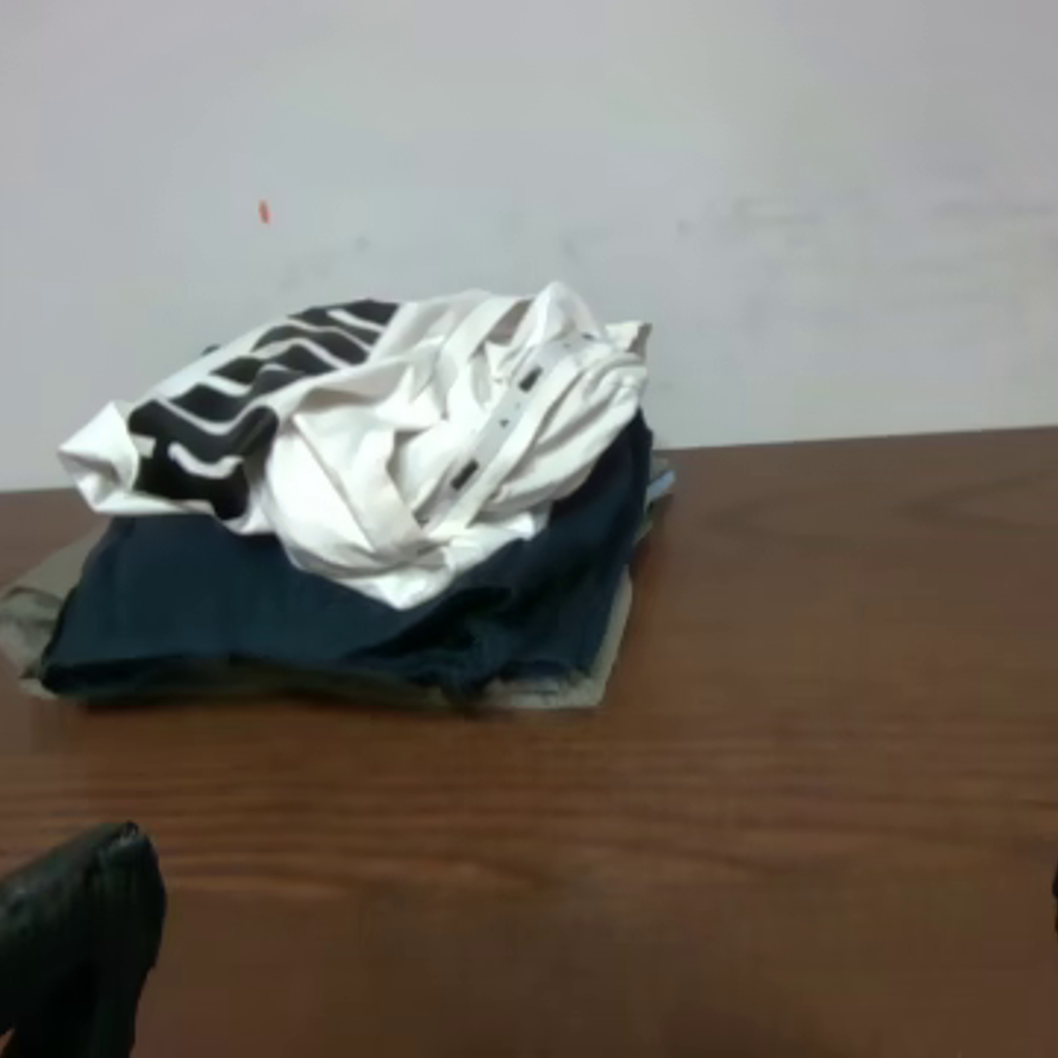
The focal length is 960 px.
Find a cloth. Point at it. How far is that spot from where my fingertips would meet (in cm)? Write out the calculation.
Where the fingertips would meet: pixel (602, 868), depth ≈ 9.5 cm
Cloth: pixel (380, 436), depth ≈ 38.1 cm
Forward = object depth − fingertip depth = 38.1 − 9.5 = 28.6 cm
Right of the fingertips ≈ -9.1 cm
Down from the fingertips ≈ -7.1 cm
Total distance = √(forward² + right² + down²) = √(28.6² + (-9.1)² + (-7.1)²) = 30.8 cm
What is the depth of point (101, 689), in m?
0.388
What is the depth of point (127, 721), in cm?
41.6
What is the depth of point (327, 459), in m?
0.370
